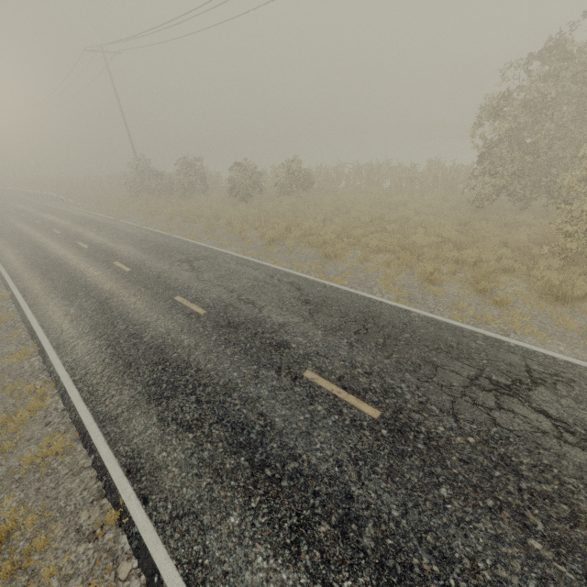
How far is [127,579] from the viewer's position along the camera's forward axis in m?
3.93

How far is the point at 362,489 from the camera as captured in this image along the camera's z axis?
4.30 m

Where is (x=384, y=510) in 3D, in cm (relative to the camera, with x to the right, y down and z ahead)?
(126, 299, 405)

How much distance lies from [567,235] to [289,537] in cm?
1063

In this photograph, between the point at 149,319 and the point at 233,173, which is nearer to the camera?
the point at 149,319

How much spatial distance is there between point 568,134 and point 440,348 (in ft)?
35.4

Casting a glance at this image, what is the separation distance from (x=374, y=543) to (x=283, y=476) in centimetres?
150

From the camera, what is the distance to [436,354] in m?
6.46

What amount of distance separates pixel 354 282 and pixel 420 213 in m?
8.57

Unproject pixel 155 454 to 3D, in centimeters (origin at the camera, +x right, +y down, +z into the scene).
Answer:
(-246, 287, 524)

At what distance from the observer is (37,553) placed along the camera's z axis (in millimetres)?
4320

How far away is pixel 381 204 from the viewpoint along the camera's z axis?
658 inches

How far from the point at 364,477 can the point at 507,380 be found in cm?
349

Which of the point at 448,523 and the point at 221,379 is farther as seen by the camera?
the point at 221,379

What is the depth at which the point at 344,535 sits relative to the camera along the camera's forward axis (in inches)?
153

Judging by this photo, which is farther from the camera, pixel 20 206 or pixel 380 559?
pixel 20 206

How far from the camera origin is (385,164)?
23547 millimetres

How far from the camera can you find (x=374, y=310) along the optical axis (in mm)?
8195

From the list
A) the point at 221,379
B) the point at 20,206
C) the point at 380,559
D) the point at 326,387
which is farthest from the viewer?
the point at 20,206

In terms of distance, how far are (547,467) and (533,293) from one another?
580cm

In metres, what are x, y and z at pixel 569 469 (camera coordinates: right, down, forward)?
(3.95, 2.52, 4.21)

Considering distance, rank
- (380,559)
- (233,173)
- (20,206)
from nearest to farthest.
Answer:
1. (380,559)
2. (233,173)
3. (20,206)
